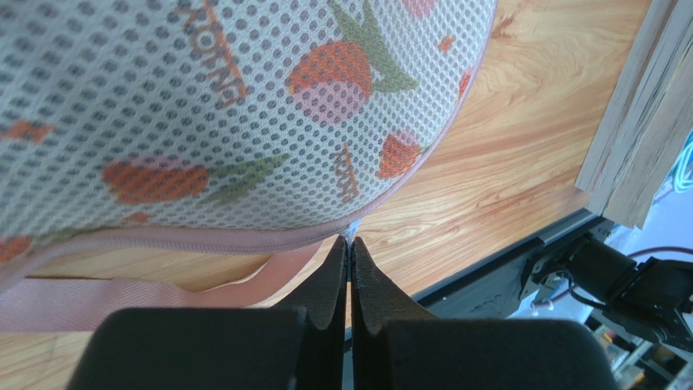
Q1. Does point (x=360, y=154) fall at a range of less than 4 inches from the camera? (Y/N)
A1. N

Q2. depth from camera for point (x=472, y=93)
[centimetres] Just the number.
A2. 20.9

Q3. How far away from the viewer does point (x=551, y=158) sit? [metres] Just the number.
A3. 0.311

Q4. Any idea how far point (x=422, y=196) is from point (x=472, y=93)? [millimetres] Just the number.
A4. 71

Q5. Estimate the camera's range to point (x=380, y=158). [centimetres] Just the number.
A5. 13.2

